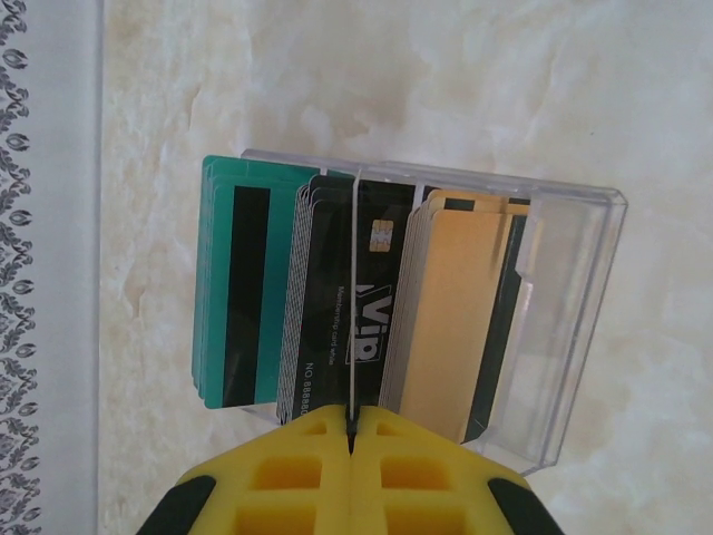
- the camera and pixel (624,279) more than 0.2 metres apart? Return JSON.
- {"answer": false}
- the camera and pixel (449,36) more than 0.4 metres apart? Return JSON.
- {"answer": false}
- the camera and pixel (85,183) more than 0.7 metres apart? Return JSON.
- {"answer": false}
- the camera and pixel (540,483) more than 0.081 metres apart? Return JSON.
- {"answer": true}
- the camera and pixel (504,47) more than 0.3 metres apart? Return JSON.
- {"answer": false}
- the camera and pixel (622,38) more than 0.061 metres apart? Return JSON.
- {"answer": true}
